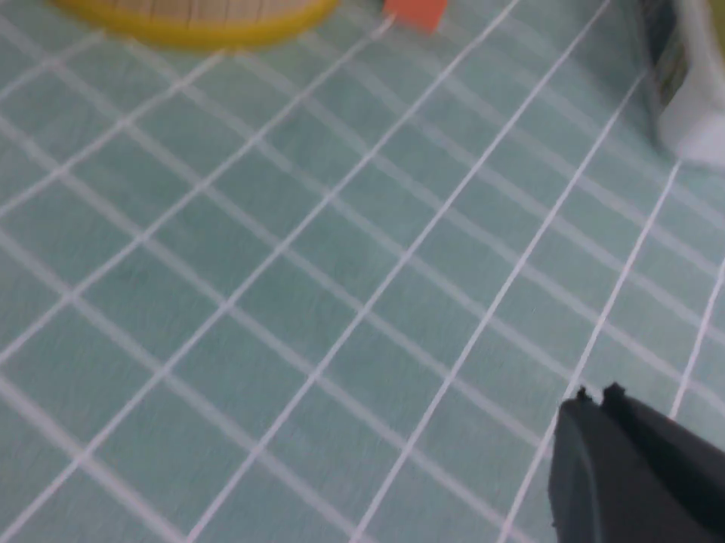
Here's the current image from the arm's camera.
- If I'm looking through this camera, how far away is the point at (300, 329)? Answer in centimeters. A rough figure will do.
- about 29 cm
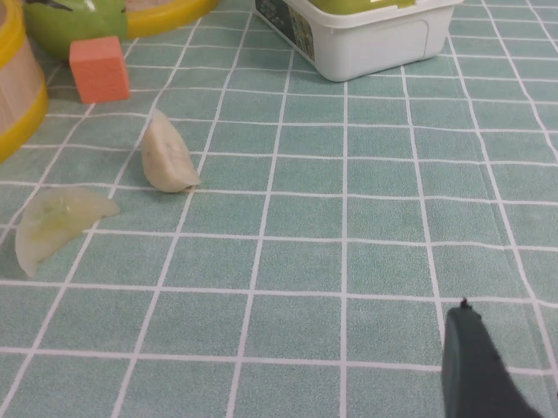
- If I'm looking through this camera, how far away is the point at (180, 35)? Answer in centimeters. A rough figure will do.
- about 51 cm
